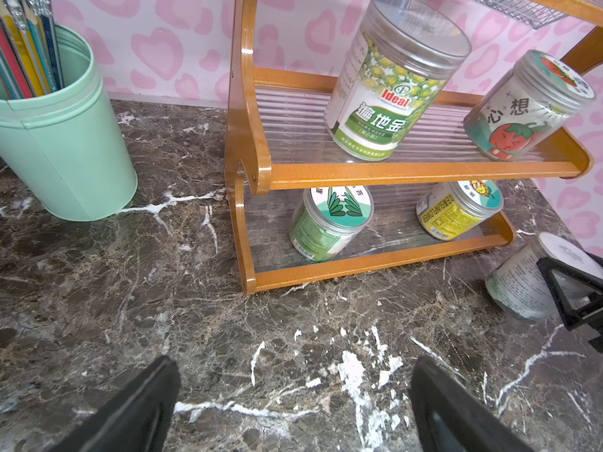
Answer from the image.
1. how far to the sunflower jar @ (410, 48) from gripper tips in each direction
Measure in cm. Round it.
Right by 8 cm; up by 11 cm; forward by 14 cm
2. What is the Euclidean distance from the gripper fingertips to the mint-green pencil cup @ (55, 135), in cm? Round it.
26 cm
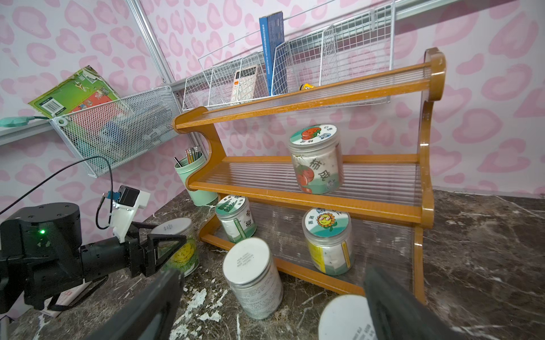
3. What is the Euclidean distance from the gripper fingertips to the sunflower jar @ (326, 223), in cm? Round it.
26 cm
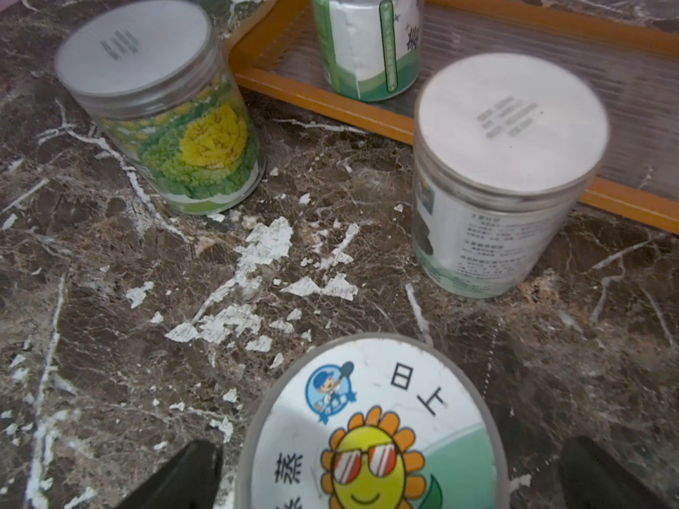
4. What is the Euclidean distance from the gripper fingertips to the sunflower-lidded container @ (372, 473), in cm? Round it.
2 cm
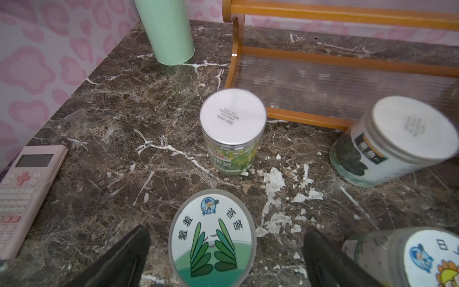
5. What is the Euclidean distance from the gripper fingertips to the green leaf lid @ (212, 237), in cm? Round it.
6 cm
